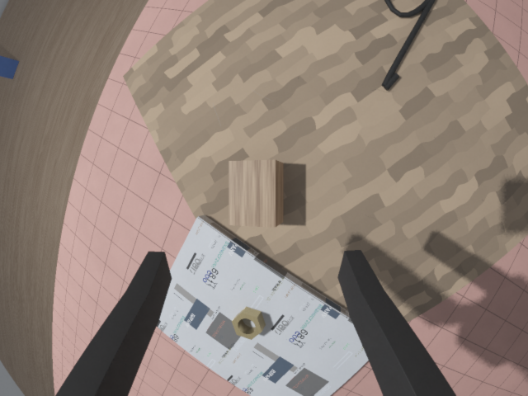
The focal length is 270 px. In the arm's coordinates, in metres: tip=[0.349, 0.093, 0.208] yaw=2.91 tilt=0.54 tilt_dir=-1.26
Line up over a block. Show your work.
Block: at (256, 193)
Going straight down, the gripper lands at: (295, 226)
Gap right in the picture ≈ -0.027 m
Gap up in the picture ≈ 0.030 m
Picture right, in the arm's axes = (cos(yaw), sin(yaw)) = (cos(2.91), sin(2.91)) = (-0.973, 0.230)
Picture up, in the arm's axes = (-sin(yaw), cos(yaw)) = (-0.230, -0.973)
Move = gap right · picture right + gap up · picture up = -0.027 · (-0.973, 0.230) + 0.030 · (-0.230, -0.973) = (0.019, -0.035) m
New position = tip + move = (0.349, 0.093) + (0.019, -0.035) = (0.368, 0.058) m
Distance to move = √(0.019² + (-0.035)²) = 0.040 m
Already lined up (within 0.02 m)? 0.040 ≥ 0.02, so no
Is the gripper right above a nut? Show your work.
Nut: at (245, 328)
Going straight down, the gripper lands at: (295, 226)
Gap right in the picture ≈ -0.042 m
Gap up in the picture ≈ -0.098 m
Picture right, in the arm's axes = (cos(yaw), sin(yaw)) = (cos(2.91), sin(2.91)) = (-0.973, 0.230)
Picture up, in the arm's axes = (-sin(yaw), cos(yaw)) = (-0.230, -0.973)
Move = gap right · picture right + gap up · picture up = -0.042 · (-0.973, 0.230) + (-0.098) · (-0.230, -0.973) = (0.063, 0.086) m
New position = tip + move = (0.349, 0.093) + (0.063, 0.086) = (0.412, 0.179) m
Distance to move = √(0.063² + 0.086²) = 0.107 m
Lined up (within 0.02 m)? 0.107 ≥ 0.02, so no
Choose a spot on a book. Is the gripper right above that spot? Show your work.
Book: at (291, 310)
Going straight down, the gripper lands at: (295, 226)
Gap right in the picture ≈ 0.000 m
Gap up in the picture ≈ -0.076 m
Picture right, in the arm's axes = (cos(yaw), sin(yaw)) = (cos(2.91), sin(2.91)) = (-0.973, 0.230)
Picture up, in the arm's axes = (-sin(yaw), cos(yaw)) = (-0.230, -0.973)
Move = gap right · picture right + gap up · picture up = 0.000 · (-0.973, 0.230) + (-0.076) · (-0.230, -0.973) = (0.017, 0.074) m
New position = tip + move = (0.349, 0.093) + (0.017, 0.074) = (0.366, 0.167) m
Distance to move = √(0.017² + 0.074²) = 0.076 m
Lined up (within 0.02 m)? 0.076 ≥ 0.02, so no
